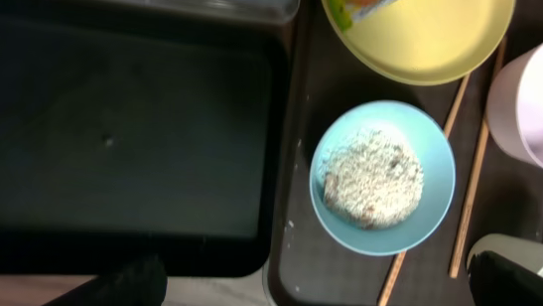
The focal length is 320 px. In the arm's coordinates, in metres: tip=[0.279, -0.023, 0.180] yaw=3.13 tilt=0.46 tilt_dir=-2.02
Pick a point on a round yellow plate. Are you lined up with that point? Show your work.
Round yellow plate: at (425, 40)
Going straight down, the gripper lands at: (269, 185)
Gap right in the picture ≈ 0.139 m
Gap up in the picture ≈ 0.132 m
Picture right, in the arm's axes = (cos(yaw), sin(yaw)) = (cos(3.13), sin(3.13)) = (-1.000, 0.012)
Picture up, in the arm's axes = (-sin(yaw), cos(yaw)) = (-0.012, -1.000)
Move = gap right × picture right + gap up × picture up = 0.139 × (-1.000, 0.012) + 0.132 × (-0.012, -1.000) = (-0.141, -0.130) m
Target = tip + move = (0.279, -0.023) + (-0.141, -0.130) = (0.138, -0.153) m
Distance to move = √((-0.141)² + (-0.130)²) = 0.192 m
Lined up (within 0.02 m)? 0.192 ≥ 0.02, so no
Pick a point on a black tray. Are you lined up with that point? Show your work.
Black tray: at (142, 90)
Going straight down, the gripper lands at: (269, 185)
Gap right in the picture ≈ -0.101 m
Gap up in the picture ≈ 0.076 m
Picture right, in the arm's axes = (cos(yaw), sin(yaw)) = (cos(3.13), sin(3.13)) = (-1.000, 0.012)
Picture up, in the arm's axes = (-sin(yaw), cos(yaw)) = (-0.012, -1.000)
Move = gap right × picture right + gap up × picture up = -0.101 × (-1.000, 0.012) + 0.076 × (-0.012, -1.000) = (0.100, -0.077) m
Target = tip + move = (0.279, -0.023) + (0.100, -0.077) = (0.379, -0.100) m
Distance to move = √(0.100² + (-0.077)²) = 0.126 m
Lined up (within 0.02 m)? 0.126 ≥ 0.02, so no
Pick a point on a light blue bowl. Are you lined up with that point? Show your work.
Light blue bowl: at (383, 114)
Going straight down, the gripper lands at: (269, 185)
Gap right in the picture ≈ 0.091 m
Gap up in the picture ≈ 0.061 m
Picture right, in the arm's axes = (cos(yaw), sin(yaw)) = (cos(3.13), sin(3.13)) = (-1.000, 0.012)
Picture up, in the arm's axes = (-sin(yaw), cos(yaw)) = (-0.012, -1.000)
Move = gap right × picture right + gap up × picture up = 0.091 × (-1.000, 0.012) + 0.061 × (-0.012, -1.000) = (-0.092, -0.060) m
Target = tip + move = (0.279, -0.023) + (-0.092, -0.060) = (0.187, -0.083) m
Distance to move = √((-0.092)² + (-0.060)²) = 0.110 m
Lined up (within 0.02 m)? 0.110 ≥ 0.02, so no
